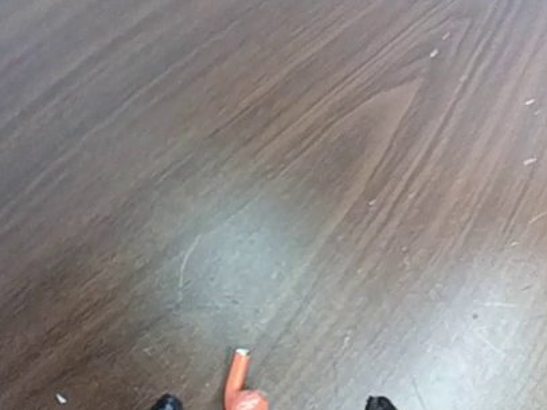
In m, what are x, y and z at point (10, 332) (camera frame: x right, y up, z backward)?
(-0.117, -0.058, -0.174)

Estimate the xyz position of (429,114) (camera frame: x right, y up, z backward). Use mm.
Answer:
(90, 51, -247)

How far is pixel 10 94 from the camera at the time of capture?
213 mm

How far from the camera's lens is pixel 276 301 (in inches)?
7.80

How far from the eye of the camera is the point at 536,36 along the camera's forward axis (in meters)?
0.293

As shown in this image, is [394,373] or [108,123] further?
[108,123]

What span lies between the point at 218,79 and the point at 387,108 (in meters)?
0.095

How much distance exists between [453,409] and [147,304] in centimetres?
15.1

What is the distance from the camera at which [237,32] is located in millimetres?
247

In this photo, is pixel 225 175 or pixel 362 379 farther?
pixel 225 175

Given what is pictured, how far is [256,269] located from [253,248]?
0.40 inches

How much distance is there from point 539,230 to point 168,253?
0.204 metres

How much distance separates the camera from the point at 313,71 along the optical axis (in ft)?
0.803

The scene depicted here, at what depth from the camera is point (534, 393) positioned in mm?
198

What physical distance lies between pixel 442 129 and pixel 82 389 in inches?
9.00

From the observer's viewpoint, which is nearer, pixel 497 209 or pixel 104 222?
pixel 104 222

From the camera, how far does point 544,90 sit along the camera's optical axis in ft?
0.895

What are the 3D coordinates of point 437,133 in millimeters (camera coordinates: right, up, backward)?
(93, 40, -243)

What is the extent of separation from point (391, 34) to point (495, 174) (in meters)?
0.108

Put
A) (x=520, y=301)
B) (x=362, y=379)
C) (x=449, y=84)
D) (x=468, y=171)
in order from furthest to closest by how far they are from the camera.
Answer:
(x=449, y=84)
(x=468, y=171)
(x=520, y=301)
(x=362, y=379)

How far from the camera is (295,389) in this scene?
18.6 centimetres

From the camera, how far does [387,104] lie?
24.5 cm

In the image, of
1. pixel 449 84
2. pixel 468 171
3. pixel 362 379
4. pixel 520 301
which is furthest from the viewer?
pixel 449 84
